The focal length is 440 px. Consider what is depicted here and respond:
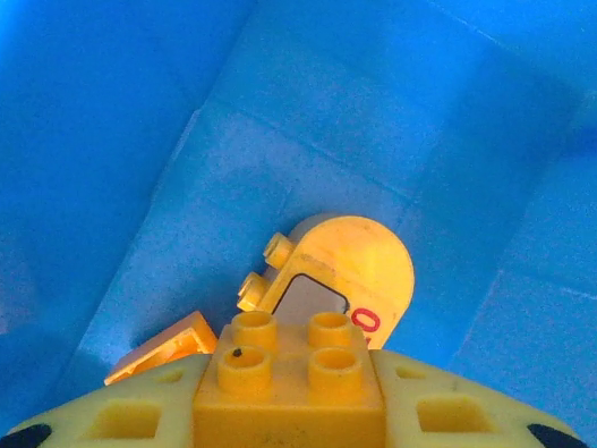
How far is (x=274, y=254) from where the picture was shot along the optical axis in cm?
13.3

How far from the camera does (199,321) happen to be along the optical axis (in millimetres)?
142

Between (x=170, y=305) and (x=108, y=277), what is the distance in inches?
0.95

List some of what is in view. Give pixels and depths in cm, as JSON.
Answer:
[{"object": "yellow lego", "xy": [288, 402], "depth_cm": 7.0}]

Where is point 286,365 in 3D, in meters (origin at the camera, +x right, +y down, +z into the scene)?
(-0.002, 0.025, 0.080)

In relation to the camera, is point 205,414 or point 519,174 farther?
point 519,174

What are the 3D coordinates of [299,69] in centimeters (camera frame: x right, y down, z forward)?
(0.0, -5.6, 15.8)

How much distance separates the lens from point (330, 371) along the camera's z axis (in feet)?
0.235

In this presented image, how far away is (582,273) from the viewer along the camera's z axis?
0.441ft

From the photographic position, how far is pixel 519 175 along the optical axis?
0.170m

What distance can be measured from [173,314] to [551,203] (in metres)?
0.141

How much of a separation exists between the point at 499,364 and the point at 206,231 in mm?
109

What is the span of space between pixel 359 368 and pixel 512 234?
0.403 feet

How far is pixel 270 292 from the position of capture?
12.9 cm

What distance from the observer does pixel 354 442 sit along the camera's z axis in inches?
2.73

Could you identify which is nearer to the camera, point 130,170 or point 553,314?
point 130,170

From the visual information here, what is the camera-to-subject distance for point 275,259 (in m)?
0.133

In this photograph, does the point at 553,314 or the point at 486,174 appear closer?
the point at 553,314
